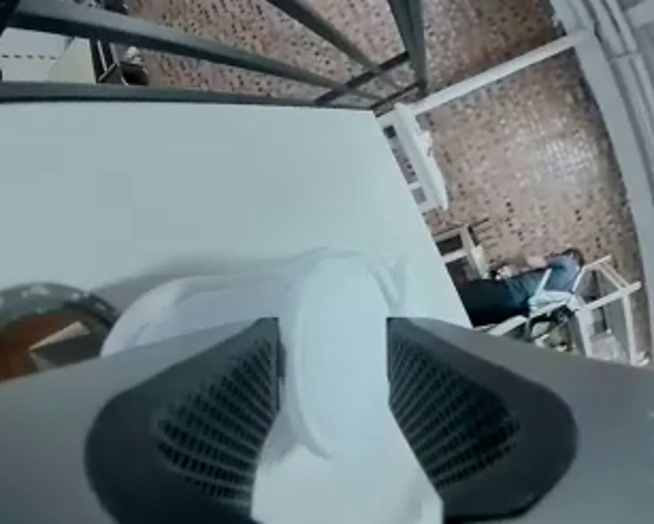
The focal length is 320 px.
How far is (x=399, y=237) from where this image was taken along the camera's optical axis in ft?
1.615

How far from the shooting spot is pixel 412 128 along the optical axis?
151.1 cm

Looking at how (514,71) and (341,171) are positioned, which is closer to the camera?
(341,171)

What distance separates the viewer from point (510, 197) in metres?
2.631

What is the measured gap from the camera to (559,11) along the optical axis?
176.7 cm

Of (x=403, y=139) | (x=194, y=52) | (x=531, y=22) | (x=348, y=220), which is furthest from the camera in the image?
(x=531, y=22)

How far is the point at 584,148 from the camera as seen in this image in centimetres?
223.9

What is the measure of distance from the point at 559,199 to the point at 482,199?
71.4cm

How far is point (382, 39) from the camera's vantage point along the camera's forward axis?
2384 mm

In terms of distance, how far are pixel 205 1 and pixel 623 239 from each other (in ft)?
16.404

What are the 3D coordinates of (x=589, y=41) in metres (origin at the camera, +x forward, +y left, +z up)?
(1.787, -2.245, 1.678)

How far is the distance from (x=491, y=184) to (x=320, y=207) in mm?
2842

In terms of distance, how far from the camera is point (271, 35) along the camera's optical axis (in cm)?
263.3

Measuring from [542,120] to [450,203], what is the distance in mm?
1117

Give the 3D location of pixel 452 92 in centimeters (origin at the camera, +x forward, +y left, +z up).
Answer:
(230.8, -107.4, 137.1)

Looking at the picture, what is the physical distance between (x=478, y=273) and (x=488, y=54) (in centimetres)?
188.7

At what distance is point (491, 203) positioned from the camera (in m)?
2.712

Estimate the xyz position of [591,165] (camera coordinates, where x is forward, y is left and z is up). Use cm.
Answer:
(227.8, -235.5, 71.2)

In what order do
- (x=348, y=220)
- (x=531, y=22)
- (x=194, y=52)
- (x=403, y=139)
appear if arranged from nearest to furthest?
1. (x=348, y=220)
2. (x=194, y=52)
3. (x=403, y=139)
4. (x=531, y=22)

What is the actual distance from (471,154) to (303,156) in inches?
109.08

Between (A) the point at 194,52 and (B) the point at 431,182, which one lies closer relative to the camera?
(A) the point at 194,52

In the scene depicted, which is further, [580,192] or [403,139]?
[580,192]

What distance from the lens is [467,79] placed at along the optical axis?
2.230 metres
